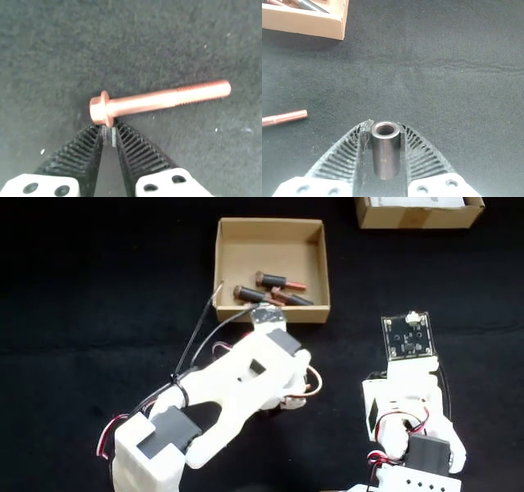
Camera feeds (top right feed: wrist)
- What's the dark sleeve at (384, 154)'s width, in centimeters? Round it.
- It measures about 2 centimeters.
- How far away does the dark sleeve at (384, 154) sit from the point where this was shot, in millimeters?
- It's about 118 millimeters away.
